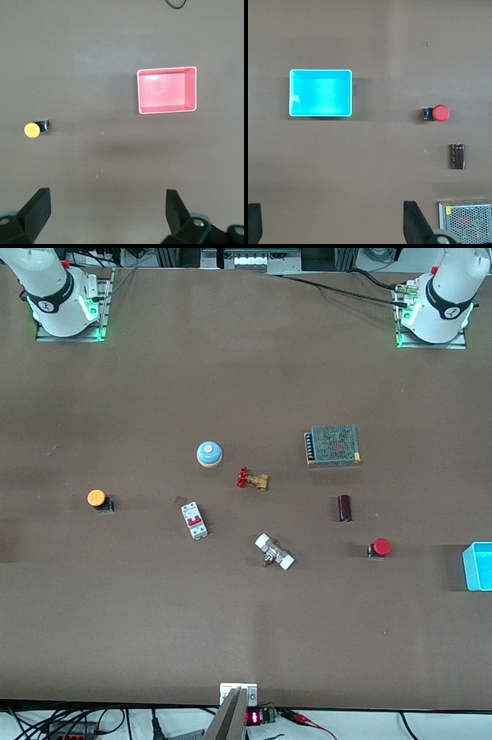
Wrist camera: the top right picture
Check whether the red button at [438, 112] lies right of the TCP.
yes
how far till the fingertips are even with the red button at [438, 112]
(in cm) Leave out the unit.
39.0
